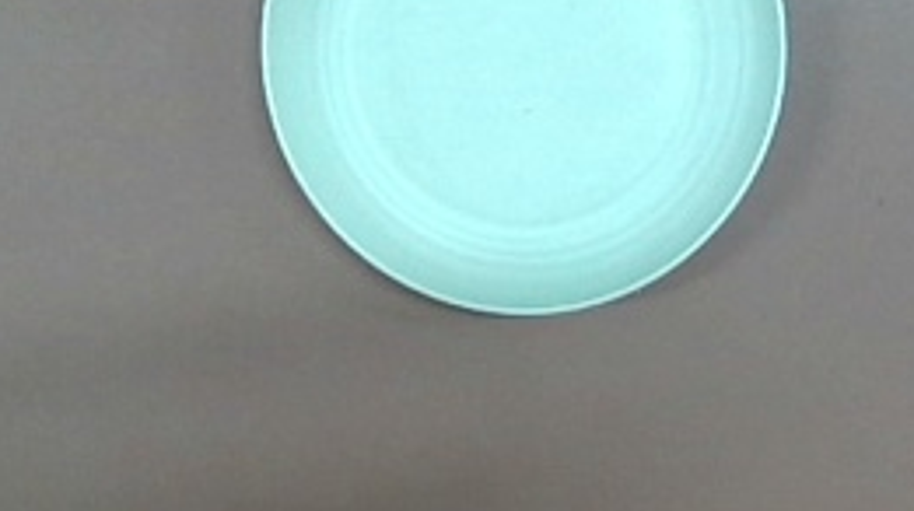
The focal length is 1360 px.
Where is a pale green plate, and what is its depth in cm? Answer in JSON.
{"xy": [523, 12], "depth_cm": 59.6}
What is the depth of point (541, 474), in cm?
64.4
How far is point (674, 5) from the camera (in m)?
0.593
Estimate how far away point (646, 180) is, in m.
0.607
